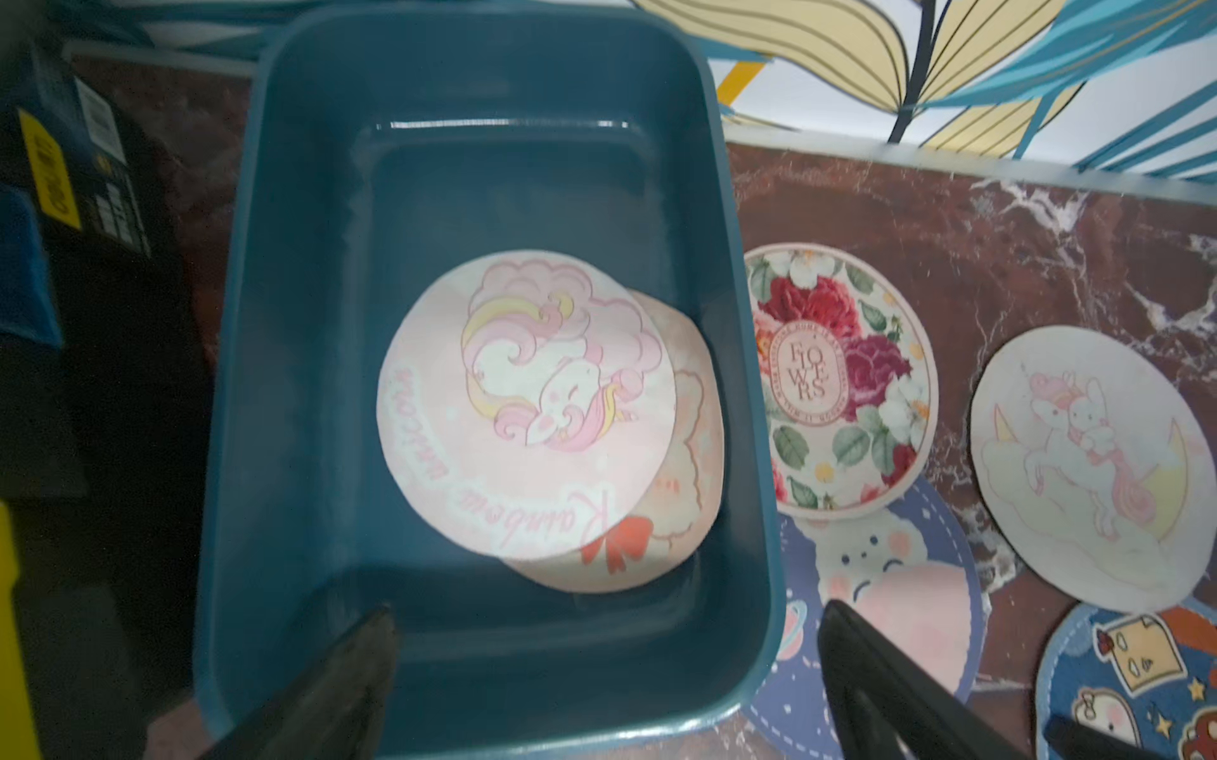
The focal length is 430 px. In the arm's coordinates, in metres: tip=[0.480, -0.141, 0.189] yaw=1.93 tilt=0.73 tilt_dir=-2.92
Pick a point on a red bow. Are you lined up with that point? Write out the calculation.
Red bow: pixel (625, 543)
Going straight down, the gripper lands at: (573, 542)
Offset right in the picture ≈ 0.031 m
Offset up in the picture ≈ -0.001 m
Picture right, in the arm's axes = (cos(yaw), sin(yaw)) = (cos(1.93), sin(1.93)) = (-0.352, 0.936)
Picture up, in the arm's axes = (-sin(yaw), cos(yaw)) = (-0.936, -0.352)
Move = offset right * picture right + offset up * picture up = 0.031 * (-0.352, 0.936) + (-0.001) * (-0.936, -0.352) = (-0.010, 0.029) m
New position = tip + move = (0.480, -0.141) + (-0.010, 0.029) = (0.470, -0.112) m
Distance to move = sqrt((-0.010)^2 + 0.029^2) = 0.031 m
Lined up (within 0.02 m)? 0.031 >= 0.02, so no
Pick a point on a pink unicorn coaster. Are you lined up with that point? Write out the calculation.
Pink unicorn coaster: pixel (527, 406)
Going straight down, the gripper lands at: (573, 542)
Offset right in the picture ≈ -0.030 m
Offset up in the picture ≈ 0.074 m
Picture right, in the arm's axes = (cos(yaw), sin(yaw)) = (cos(1.93), sin(1.93)) = (-0.352, 0.936)
Picture up, in the arm's axes = (-sin(yaw), cos(yaw)) = (-0.936, -0.352)
Move = offset right * picture right + offset up * picture up = -0.030 * (-0.352, 0.936) + 0.074 * (-0.936, -0.352) = (-0.059, -0.054) m
New position = tip + move = (0.480, -0.141) + (-0.059, -0.054) = (0.421, -0.195) m
Distance to move = sqrt((-0.059)^2 + (-0.054)^2) = 0.080 m
Lined up (within 0.02 m)? 0.080 >= 0.02, so no
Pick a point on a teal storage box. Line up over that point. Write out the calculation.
Teal storage box: pixel (229, 394)
Going straight down, the gripper lands at: (573, 542)
Offset right in the picture ≈ -0.158 m
Offset up in the picture ≈ 0.066 m
Picture right, in the arm's axes = (cos(yaw), sin(yaw)) = (cos(1.93), sin(1.93)) = (-0.352, 0.936)
Picture up, in the arm's axes = (-sin(yaw), cos(yaw)) = (-0.936, -0.352)
Move = offset right * picture right + offset up * picture up = -0.158 * (-0.352, 0.936) + 0.066 * (-0.936, -0.352) = (-0.006, -0.171) m
New position = tip + move = (0.480, -0.141) + (-0.006, -0.171) = (0.474, -0.312) m
Distance to move = sqrt((-0.006)^2 + (-0.171)^2) = 0.171 m
Lined up before moving (within 0.02 m)? 0.171 >= 0.02, so no
